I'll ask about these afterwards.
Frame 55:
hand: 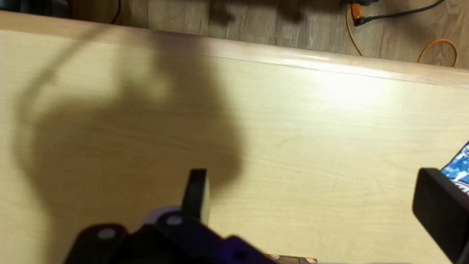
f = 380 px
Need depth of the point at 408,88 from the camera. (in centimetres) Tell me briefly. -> The depth of the point at 408,88 is 50.2 cm.
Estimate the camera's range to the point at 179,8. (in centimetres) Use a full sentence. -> The point at 179,8 lies at roughly 128.9 cm from the camera.
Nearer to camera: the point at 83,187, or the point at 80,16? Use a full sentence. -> Comparing how far the point at 83,187 and the point at 80,16 are from the camera, the nearer is the point at 83,187.
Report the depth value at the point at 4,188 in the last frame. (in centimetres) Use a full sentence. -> The distance between the lens and the point at 4,188 in the last frame is 55.6 cm.
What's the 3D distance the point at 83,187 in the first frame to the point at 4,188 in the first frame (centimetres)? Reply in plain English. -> Straight-line distance, the point at 83,187 in the first frame to the point at 4,188 in the first frame: 11.7 cm.
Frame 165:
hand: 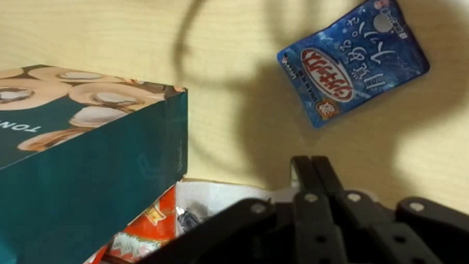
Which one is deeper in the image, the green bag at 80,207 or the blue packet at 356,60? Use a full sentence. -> As for the blue packet at 356,60 and the green bag at 80,207, the farther away is the blue packet.
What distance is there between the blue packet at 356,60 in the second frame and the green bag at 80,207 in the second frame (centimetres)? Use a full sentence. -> The real-world distance between the blue packet at 356,60 in the second frame and the green bag at 80,207 in the second frame is approximately 27.3 cm.
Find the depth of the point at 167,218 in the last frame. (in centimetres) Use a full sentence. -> The point at 167,218 in the last frame sits 49.0 cm from the camera.
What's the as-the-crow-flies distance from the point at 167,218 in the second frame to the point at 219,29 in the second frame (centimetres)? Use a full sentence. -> Between the point at 167,218 in the second frame and the point at 219,29 in the second frame, the distance is 24.6 cm.
